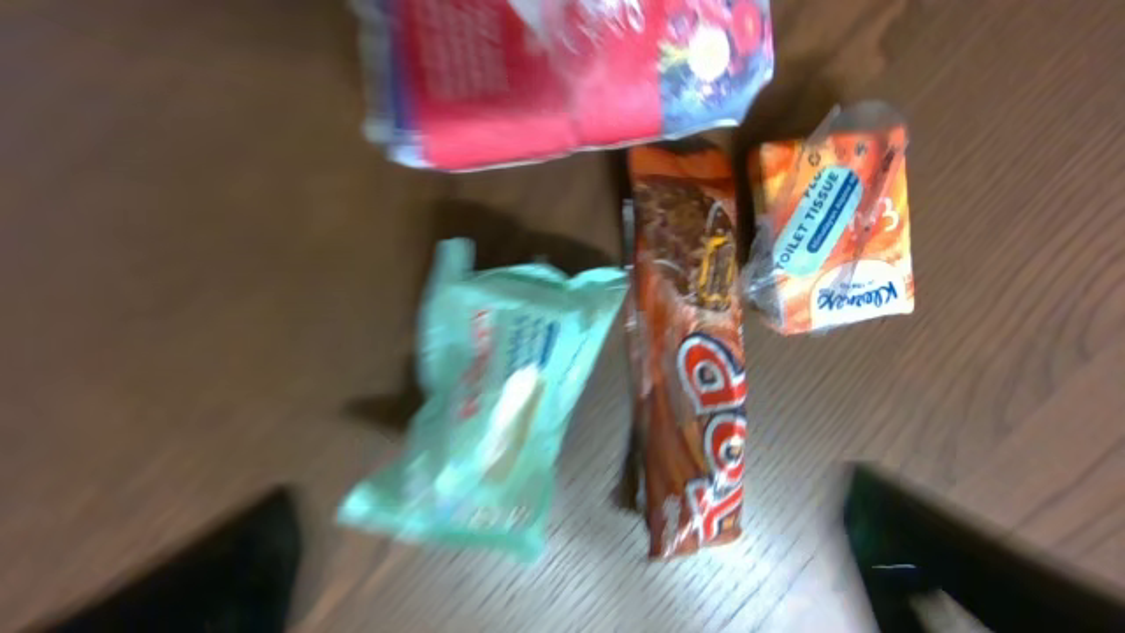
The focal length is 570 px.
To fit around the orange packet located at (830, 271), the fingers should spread 6 centimeters.
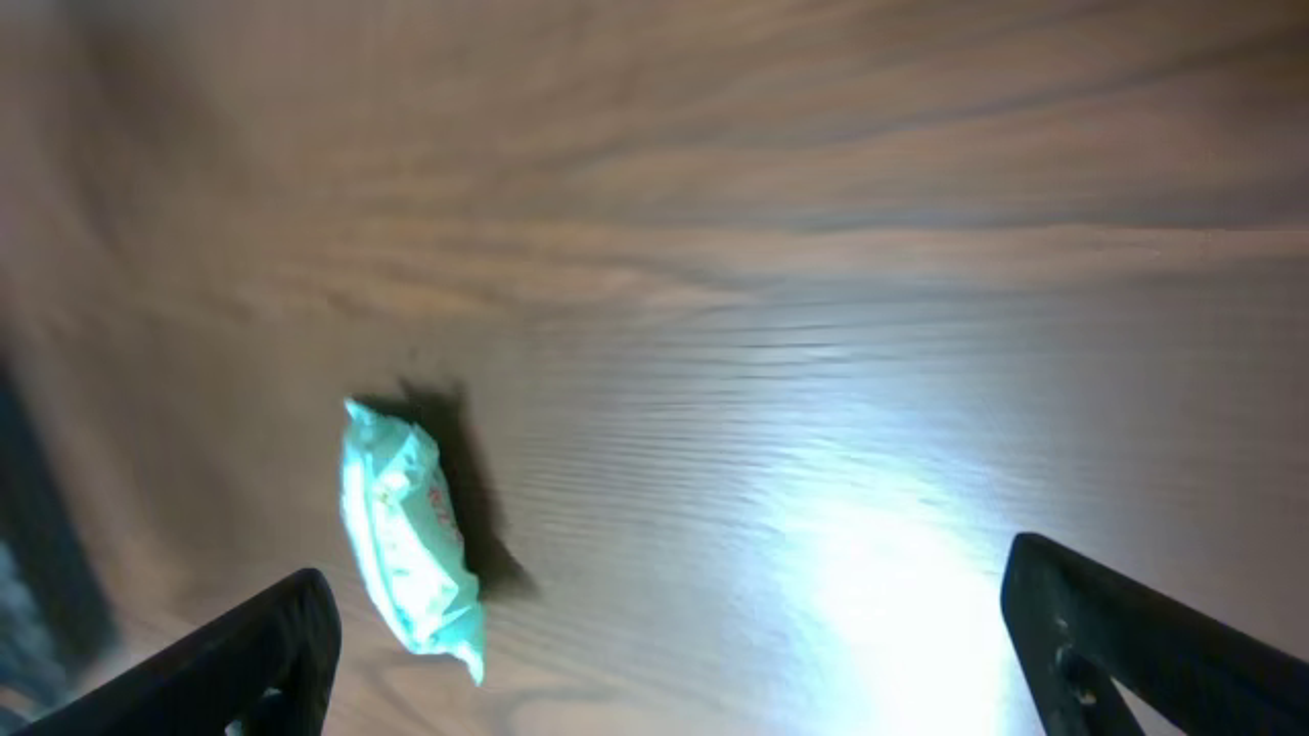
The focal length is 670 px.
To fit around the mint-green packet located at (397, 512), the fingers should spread 4 centimeters.
